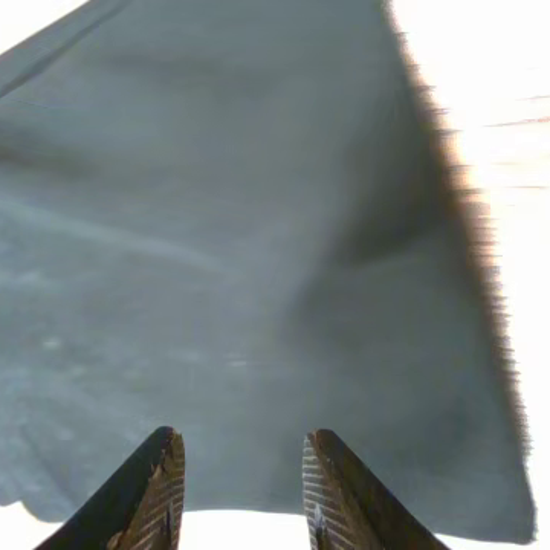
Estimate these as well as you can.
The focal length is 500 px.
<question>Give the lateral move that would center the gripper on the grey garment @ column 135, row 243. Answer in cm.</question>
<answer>4 centimetres left</answer>
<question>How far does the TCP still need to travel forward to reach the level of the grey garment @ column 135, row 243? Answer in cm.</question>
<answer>11 centimetres</answer>
